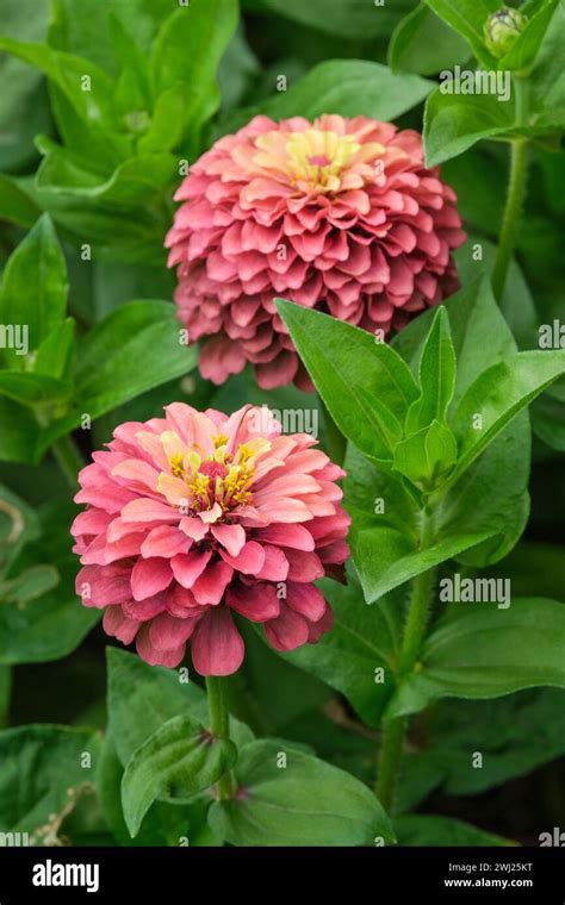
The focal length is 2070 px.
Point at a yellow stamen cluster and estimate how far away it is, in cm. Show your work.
Pixel: (221, 482)
Edges: (175, 476), (269, 447)
Span in pixels = √((269 - 175)² + (476 - 447)²) = 98 px
True span ≈ 2.4 cm
Distance = focal length · true span / span in pixels = 2070 · 2.4 / 98 = 50.7 cm
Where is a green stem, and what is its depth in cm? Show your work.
Pixel: (404, 667)
Edges: (385, 810), (428, 517)
Span in pixels = √((428 - 385)² + (810 - 517)²) = 296 px
True span ≈ 8.3 cm
Distance = focal length · true span / span in pixels = 2070 · 8.3 / 296 = 58.0 cm
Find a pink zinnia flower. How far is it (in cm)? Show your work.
Pixel: (306, 237)
Edges: (175, 294), (442, 182)
Span in pixels = √((442 - 175)² + (294 - 182)²) = 290 px
True span ≈ 8.1 cm
Distance = focal length · true span / span in pixels = 2070 · 8.1 / 290 = 57.8 cm
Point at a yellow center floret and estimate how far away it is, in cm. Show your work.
Pixel: (308, 156)
Edges: (256, 154), (351, 160)
Span in pixels = √((351 - 256)² + (160 - 154)²) = 95 px
True span ≈ 2.7 cm
Distance = focal length · true span / span in pixels = 2070 · 2.7 / 95 = 58.8 cm
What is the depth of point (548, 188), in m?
0.697
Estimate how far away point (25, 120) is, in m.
0.745
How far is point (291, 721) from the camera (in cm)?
69.5
